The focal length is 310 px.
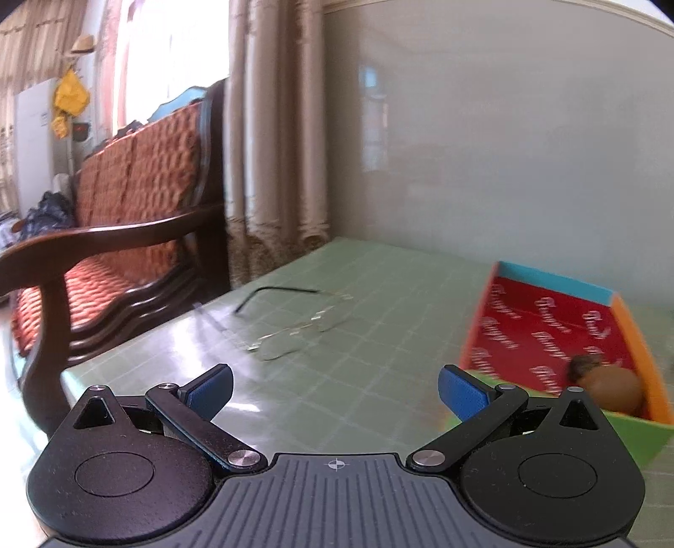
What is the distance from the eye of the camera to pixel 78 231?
0.418m

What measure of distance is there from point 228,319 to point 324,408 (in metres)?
0.170

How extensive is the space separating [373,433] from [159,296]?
632 millimetres

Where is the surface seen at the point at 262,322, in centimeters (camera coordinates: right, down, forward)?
(-8.1, 3.4, 34.0)

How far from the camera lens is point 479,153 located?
0.494 m

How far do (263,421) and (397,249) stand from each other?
444 millimetres

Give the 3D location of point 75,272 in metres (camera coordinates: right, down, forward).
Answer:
(-1.035, -0.073, 0.935)

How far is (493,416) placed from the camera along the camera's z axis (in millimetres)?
75

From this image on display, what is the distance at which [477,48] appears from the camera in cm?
40.9

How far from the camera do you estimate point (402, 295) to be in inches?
15.90

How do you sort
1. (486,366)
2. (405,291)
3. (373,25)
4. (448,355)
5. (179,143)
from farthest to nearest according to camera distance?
(179,143) > (373,25) > (405,291) > (448,355) > (486,366)

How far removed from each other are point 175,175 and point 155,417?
2.622ft

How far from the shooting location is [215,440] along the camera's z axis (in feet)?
0.219

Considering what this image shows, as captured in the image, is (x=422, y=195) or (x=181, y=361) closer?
(x=181, y=361)

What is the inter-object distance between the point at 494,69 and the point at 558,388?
0.532 meters

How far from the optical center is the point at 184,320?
336mm

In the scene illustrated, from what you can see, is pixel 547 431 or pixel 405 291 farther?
pixel 405 291

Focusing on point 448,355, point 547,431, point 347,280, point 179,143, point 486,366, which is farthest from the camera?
point 179,143

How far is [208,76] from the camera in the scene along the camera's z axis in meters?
0.872

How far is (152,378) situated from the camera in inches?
9.59

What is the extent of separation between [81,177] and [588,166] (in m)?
2.320

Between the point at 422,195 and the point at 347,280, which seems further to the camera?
the point at 422,195

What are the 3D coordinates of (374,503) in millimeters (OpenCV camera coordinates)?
(7, 39, 48)
